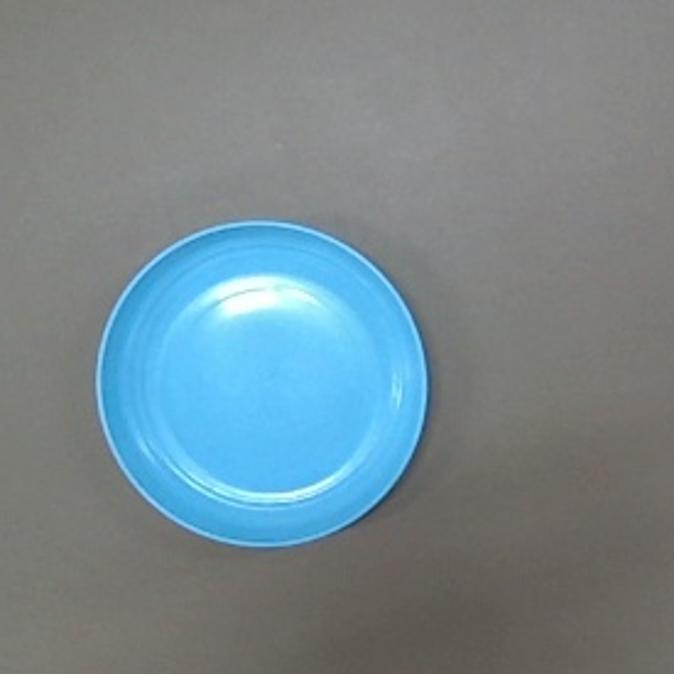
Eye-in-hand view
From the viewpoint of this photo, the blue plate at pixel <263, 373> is 59.0 cm away.
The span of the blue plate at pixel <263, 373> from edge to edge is 19.6 cm.
